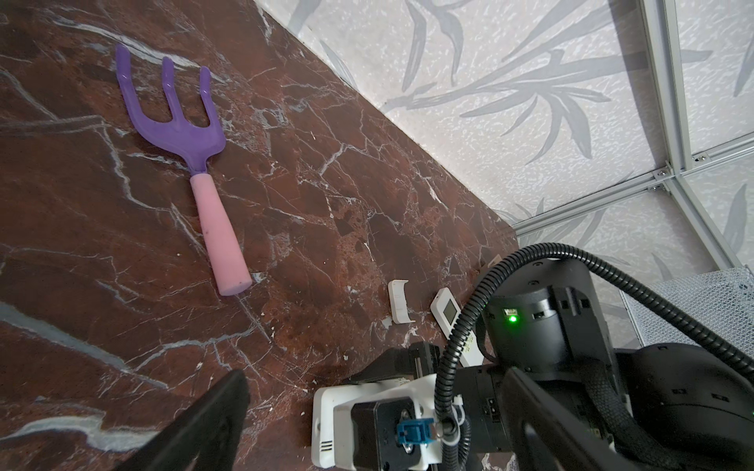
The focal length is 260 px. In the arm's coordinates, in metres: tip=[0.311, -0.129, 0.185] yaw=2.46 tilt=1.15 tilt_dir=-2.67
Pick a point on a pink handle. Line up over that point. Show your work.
Pink handle: pixel (216, 236)
Spot straight below the gripper: (221, 393)
Gap right in the image: about -0.038 m
Gap up in the image: about 0.107 m
Image right, in the arm's axes = (cos(yaw), sin(yaw)) = (cos(2.46), sin(2.46)) = (-0.777, 0.630)
Image up, in the arm's axes = (-sin(yaw), cos(yaw)) = (-0.630, -0.777)
Move = gap right * image right + gap up * image up = -0.038 * (-0.777, 0.630) + 0.107 * (-0.630, -0.777) = (-0.038, -0.107) m
New position = tip + move = (0.311, -0.129) + (-0.038, -0.107) = (0.273, -0.236) m
Length of the move = sqrt((-0.038)^2 + (-0.107)^2) = 0.114 m
Lined up before the move (within 0.02 m)? 0.114 >= 0.02, so no
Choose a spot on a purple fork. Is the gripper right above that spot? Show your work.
Purple fork: pixel (180, 134)
Spot straight below the gripper: (221, 393)
Gap right in the image: about -0.088 m
Gap up in the image: about 0.191 m
Image right, in the arm's axes = (cos(yaw), sin(yaw)) = (cos(2.46), sin(2.46)) = (-0.777, 0.630)
Image up, in the arm's axes = (-sin(yaw), cos(yaw)) = (-0.630, -0.777)
Move = gap right * image right + gap up * image up = -0.088 * (-0.777, 0.630) + 0.191 * (-0.630, -0.777) = (-0.052, -0.204) m
New position = tip + move = (0.311, -0.129) + (-0.052, -0.204) = (0.259, -0.333) m
Length of the move = sqrt((-0.052)^2 + (-0.204)^2) = 0.211 m
Lined up (within 0.02 m)? 0.211 >= 0.02, so no
